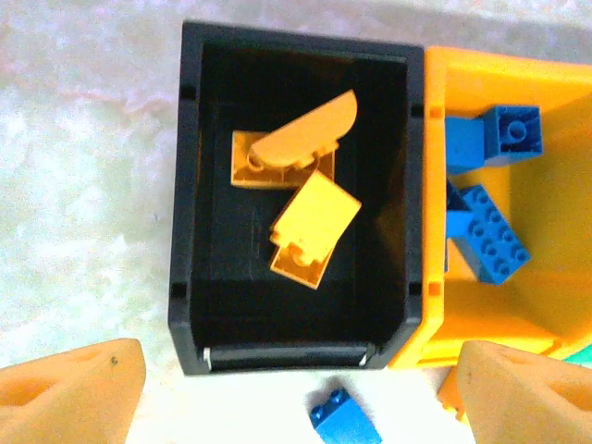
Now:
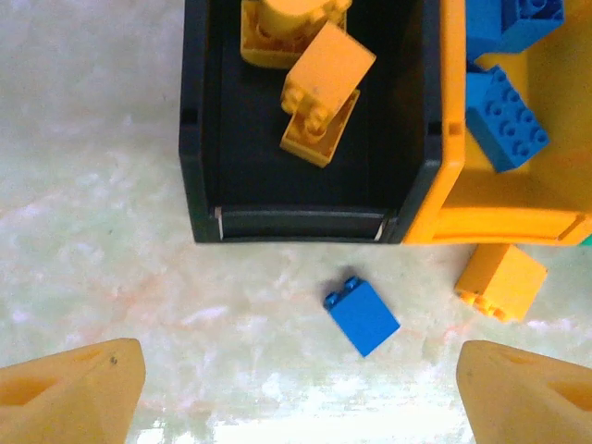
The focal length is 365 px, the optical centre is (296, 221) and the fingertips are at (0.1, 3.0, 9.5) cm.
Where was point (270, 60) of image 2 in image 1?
[259, 187]
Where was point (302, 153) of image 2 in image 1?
[290, 278]
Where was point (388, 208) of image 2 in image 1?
[372, 343]
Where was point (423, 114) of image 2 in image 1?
[404, 274]
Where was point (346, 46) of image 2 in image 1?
[332, 196]
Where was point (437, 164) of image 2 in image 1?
[417, 321]
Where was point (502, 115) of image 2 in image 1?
[484, 235]
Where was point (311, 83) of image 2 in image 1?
[297, 234]
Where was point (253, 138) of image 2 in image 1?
[243, 255]
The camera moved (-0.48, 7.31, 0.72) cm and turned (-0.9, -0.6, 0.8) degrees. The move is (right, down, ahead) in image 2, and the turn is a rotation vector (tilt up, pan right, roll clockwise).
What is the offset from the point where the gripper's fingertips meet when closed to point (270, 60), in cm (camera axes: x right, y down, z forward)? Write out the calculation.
Same point in image 1: (259, 187)
Lens distortion: small
Without the rotation = (259, 187) rotated by (0.9, 0.6, -0.8) degrees = (262, 182)
Shift in y = 182 - 60 = 122 px
Pixels from centre = 182 - 221 = -39 px
Depth = (focal length · move down - pixels from centre · move ahead) / shift = (365 · 7.31 - (-39) · 0.72) / 122 = (2668.15 - (-28.08)) / 122 = 2696.23 / 122 = 22.1 cm
Right of the camera = (x - centre x) · depth / focal length = (270 - 296) · 22.1 / 365 = -1.6 cm
Down from the camera = (y - centre y) · depth / focal length = (60 - 221) · 22.1 / 365 = -9.7 cm
From the fingertips = (right, down, depth) - fingertips = (-1.6, -9.7, 22.1) - (0.1, 3.0, 9.5) = (-1.7, -12.7, 12.6) cm
Is that point where the fingertips would close? no
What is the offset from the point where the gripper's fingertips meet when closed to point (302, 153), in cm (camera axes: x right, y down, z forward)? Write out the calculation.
Same point in image 1: (290, 278)
Lens distortion: small
Without the rotation = (290, 278) rotated by (0.9, 0.6, -0.8) degrees = (295, 272)
Shift in y = 272 - 153 = 119 px
Pixels from centre = 272 - 221 = 51 px
Depth = (focal length · move down - pixels from centre · move ahead) / shift = (365 · 7.31 - 51 · 0.72) / 119 = (2668.15 - 36.72) / 119 = 2631.43 / 119 = 22.1 cm
Right of the camera = (x - centre x) · depth / focal length = (302 - 296) · 22.1 / 365 = 0.4 cm
Down from the camera = (y - centre y) · depth / focal length = (153 - 221) · 22.1 / 365 = -4.1 cm
From the fingertips = (right, down, depth) - fingertips = (0.4, -4.1, 22.1) - (0.1, 3.0, 9.5) = (0.3, -7.1, 12.6) cm
Is that point where the fingertips would close? no
